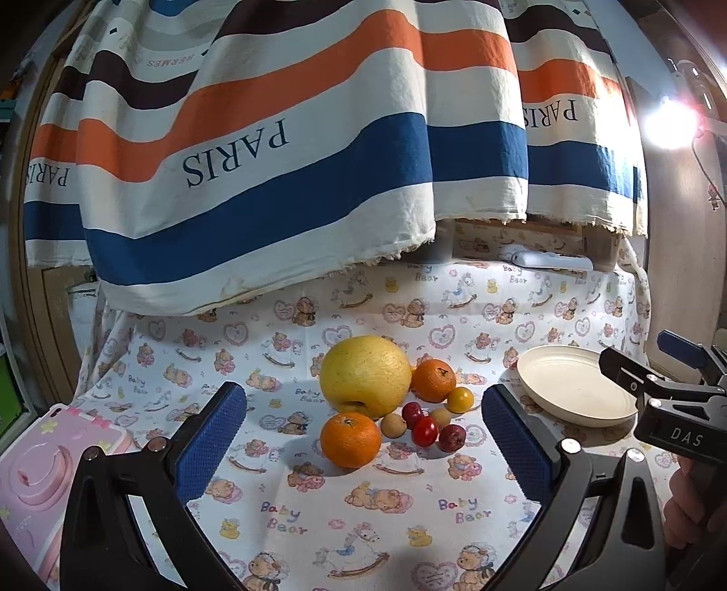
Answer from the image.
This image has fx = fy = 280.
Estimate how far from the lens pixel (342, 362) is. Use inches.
9.6 in.
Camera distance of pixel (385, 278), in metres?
0.324 m.
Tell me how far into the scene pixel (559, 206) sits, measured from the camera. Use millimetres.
316 mm.
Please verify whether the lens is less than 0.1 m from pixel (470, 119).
Nope.
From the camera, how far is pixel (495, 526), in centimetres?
13.3 cm.
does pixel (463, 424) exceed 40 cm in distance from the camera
Nope.
